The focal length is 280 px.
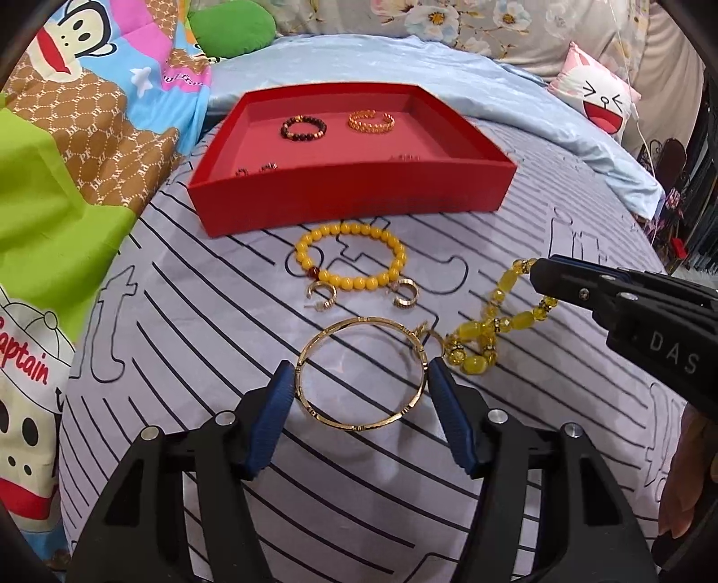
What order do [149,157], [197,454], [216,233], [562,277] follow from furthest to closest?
[149,157], [216,233], [562,277], [197,454]

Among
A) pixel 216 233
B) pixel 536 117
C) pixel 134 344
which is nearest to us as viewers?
pixel 134 344

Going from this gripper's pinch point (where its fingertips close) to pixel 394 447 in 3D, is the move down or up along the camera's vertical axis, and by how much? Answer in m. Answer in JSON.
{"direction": "down", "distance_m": 0.042}

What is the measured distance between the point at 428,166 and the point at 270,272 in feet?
0.42

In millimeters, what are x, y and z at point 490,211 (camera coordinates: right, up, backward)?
(114, 70, -215)

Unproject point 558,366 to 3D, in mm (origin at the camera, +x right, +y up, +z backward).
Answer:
(132, -50, -143)

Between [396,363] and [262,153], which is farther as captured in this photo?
[262,153]

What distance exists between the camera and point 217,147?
0.645 feet

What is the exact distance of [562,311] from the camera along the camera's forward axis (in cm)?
16.6

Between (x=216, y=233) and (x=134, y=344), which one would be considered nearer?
(x=134, y=344)

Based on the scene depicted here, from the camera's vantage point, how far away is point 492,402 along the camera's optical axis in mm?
132

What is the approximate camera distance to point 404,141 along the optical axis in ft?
0.93

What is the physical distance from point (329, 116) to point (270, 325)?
1.005 ft

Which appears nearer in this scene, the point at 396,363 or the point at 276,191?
the point at 396,363

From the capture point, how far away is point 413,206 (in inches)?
7.88

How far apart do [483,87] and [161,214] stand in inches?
24.33

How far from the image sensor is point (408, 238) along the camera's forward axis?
195 millimetres

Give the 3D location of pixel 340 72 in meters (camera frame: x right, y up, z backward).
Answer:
(-0.032, 0.374, -0.363)

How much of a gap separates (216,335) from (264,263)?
5.8 cm

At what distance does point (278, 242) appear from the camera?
18.7cm

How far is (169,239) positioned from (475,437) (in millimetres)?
238

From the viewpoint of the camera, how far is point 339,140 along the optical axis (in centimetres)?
27.7

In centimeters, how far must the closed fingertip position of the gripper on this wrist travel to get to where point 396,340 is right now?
3.1

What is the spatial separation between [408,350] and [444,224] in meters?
0.11

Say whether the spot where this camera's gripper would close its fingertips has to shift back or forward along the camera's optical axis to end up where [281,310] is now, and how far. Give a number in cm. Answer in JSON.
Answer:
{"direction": "forward", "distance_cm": 2.8}

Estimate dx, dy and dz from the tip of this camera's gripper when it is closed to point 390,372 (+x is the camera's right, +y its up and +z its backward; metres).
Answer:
(0.017, -0.008, -0.012)

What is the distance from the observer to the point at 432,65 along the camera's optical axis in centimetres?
49.7
